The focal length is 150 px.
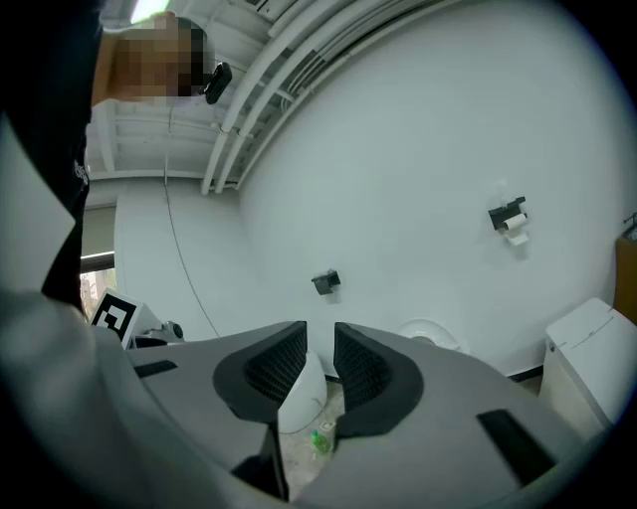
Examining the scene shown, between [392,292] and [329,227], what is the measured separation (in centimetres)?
60.6

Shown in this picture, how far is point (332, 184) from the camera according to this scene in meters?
1.000

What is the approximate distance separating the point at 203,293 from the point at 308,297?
3.880ft

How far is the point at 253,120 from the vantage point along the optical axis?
1.029m

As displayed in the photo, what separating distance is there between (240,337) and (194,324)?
1858 millimetres

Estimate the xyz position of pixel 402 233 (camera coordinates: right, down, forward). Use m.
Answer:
(0.463, -0.092, 0.762)

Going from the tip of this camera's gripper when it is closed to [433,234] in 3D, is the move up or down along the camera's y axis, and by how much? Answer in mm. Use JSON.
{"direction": "up", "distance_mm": 133}

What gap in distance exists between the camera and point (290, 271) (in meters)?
1.434

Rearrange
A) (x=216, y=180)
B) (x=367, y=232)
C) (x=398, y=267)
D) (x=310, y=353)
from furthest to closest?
(x=216, y=180), (x=310, y=353), (x=367, y=232), (x=398, y=267)

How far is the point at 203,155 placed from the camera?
1461 mm

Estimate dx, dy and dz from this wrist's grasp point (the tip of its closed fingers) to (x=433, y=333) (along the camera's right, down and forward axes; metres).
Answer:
(0.456, 0.275, 0.351)

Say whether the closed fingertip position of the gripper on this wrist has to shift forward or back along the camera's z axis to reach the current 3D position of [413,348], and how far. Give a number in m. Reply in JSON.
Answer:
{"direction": "back", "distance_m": 0.044}

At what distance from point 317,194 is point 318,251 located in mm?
437

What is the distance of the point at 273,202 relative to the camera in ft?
4.840

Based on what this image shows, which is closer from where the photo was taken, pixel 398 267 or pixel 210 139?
pixel 398 267

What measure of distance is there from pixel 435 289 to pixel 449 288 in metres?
0.075

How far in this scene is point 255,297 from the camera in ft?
5.838

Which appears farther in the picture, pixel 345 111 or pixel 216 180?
pixel 216 180

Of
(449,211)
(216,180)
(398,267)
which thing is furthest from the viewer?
(216,180)

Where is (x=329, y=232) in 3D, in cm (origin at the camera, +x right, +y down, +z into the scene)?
(8.3, -12.8, 107.5)

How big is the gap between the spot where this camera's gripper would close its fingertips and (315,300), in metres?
1.231

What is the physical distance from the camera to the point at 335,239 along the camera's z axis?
3.453 ft

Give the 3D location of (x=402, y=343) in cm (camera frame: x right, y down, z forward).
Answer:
(4.7, 5.2, 6.9)

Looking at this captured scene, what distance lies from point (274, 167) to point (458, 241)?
161.9 cm

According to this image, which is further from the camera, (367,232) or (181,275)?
(181,275)

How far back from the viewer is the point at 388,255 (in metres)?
0.832

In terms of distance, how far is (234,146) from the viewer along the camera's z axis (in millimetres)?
1229
